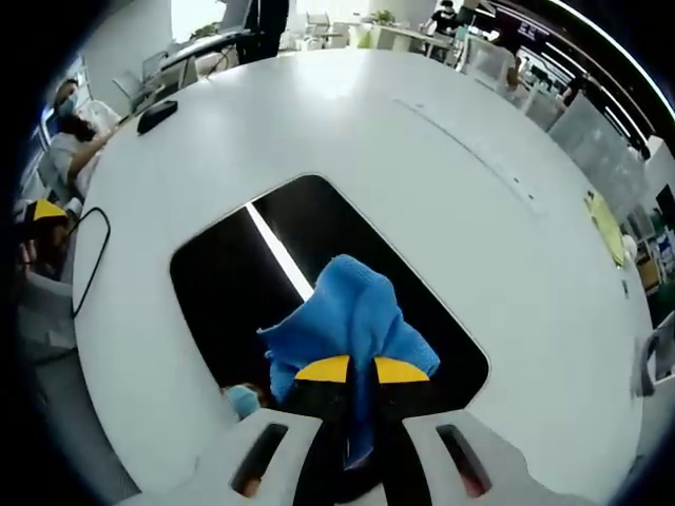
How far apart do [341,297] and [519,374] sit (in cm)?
17.1

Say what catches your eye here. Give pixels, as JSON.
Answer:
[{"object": "mirror", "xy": [243, 274]}]

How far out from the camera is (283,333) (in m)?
0.112

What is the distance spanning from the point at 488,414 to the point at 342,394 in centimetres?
13.8

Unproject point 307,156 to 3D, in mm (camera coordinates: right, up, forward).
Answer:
(-45, 103, 209)

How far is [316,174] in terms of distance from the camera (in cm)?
19.1

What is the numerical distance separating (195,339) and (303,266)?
0.095 m

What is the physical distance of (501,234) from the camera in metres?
0.194

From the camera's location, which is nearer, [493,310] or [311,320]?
[311,320]

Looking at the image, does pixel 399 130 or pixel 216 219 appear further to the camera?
pixel 399 130

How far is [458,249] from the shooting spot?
0.178 metres

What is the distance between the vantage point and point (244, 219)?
0.163 meters

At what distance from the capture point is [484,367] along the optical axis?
128 mm

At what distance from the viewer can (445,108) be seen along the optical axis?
0.325m

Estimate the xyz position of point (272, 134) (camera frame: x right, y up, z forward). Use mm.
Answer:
(-93, 147, 225)

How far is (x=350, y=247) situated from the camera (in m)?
0.160

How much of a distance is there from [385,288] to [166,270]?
6.88 inches

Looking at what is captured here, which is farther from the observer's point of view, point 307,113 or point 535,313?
point 307,113
